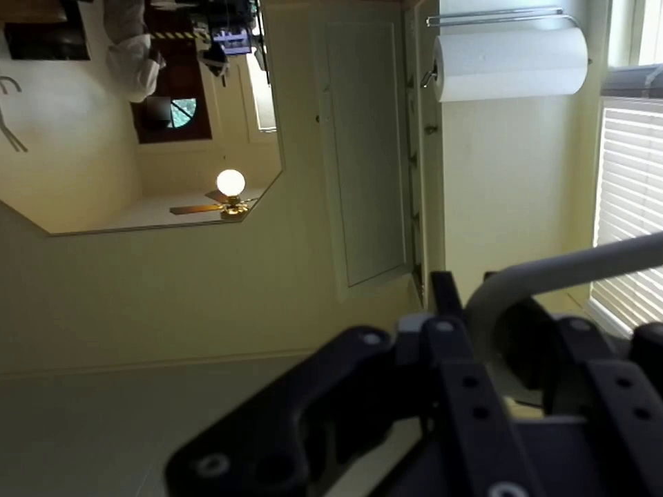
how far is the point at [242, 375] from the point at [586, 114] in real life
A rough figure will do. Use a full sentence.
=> The 3D distance between the point at [586, 114] and the point at [242, 375] comes to 1.9 m.
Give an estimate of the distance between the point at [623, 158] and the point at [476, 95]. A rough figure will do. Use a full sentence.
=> The point at [623, 158] and the point at [476, 95] sit about 0.3 m from each other.
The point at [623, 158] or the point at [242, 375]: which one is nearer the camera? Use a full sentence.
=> Of the point at [242, 375] and the point at [623, 158], the one nearer the lens is the point at [623, 158].
